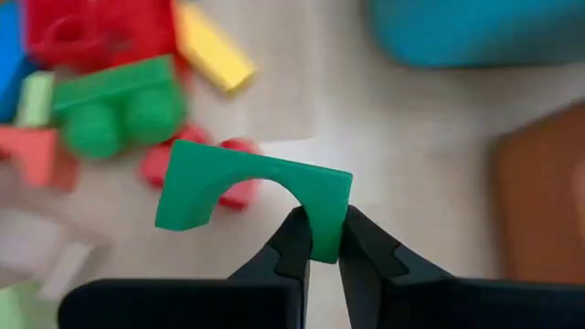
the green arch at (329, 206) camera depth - 92 millimeters
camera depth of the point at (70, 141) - 150 millimeters
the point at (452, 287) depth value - 38 millimeters
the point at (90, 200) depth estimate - 180 millimeters
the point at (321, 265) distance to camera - 204 millimeters
